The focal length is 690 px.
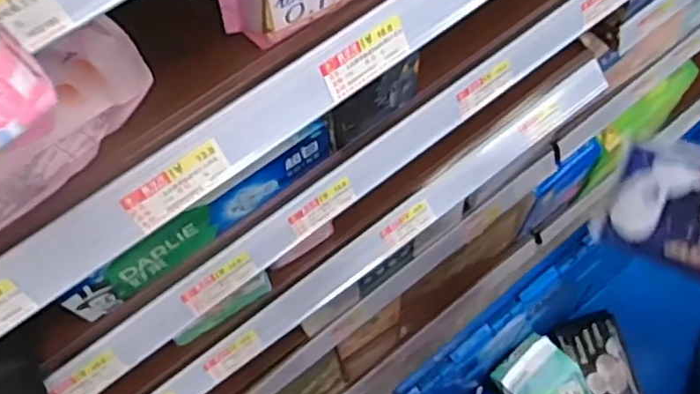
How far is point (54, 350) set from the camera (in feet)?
1.779

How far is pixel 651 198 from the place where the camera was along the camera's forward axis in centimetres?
52.6

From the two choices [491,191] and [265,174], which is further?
[491,191]

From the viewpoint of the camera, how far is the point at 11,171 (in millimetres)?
363

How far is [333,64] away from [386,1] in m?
0.055

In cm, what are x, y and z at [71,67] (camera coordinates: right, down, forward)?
(-15.0, -7.0, 38.2)

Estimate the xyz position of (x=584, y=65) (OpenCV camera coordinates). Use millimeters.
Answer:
(304, -169, 887)

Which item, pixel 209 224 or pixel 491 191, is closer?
pixel 209 224

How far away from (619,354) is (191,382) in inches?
22.71

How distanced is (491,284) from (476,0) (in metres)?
1.046

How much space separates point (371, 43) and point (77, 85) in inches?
7.02

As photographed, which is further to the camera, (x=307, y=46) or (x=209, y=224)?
(x=209, y=224)

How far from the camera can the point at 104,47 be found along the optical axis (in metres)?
0.399

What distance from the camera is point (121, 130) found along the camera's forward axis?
16.35 inches

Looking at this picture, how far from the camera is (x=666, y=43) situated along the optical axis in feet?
3.799

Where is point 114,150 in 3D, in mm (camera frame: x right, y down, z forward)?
(-139, -27, 415)

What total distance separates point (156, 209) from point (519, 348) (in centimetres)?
54.7

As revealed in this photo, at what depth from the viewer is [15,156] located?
359mm

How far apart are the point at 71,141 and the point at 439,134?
13.57 inches

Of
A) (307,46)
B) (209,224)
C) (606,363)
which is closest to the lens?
(307,46)

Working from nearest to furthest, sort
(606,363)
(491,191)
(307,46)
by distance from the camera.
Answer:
(307,46)
(606,363)
(491,191)

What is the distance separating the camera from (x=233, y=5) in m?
0.404

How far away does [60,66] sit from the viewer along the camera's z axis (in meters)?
0.376
